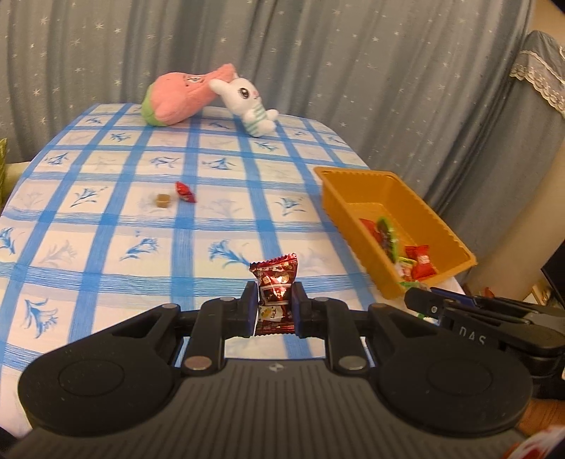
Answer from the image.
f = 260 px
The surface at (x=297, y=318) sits 10.2 centimeters from the camera.
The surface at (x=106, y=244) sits 29.6 centimeters from the camera.
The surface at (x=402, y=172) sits 117.6 centimeters from the camera.
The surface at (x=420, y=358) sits 5.6 centimeters from the camera.
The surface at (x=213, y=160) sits 49.8 centimeters from the camera.
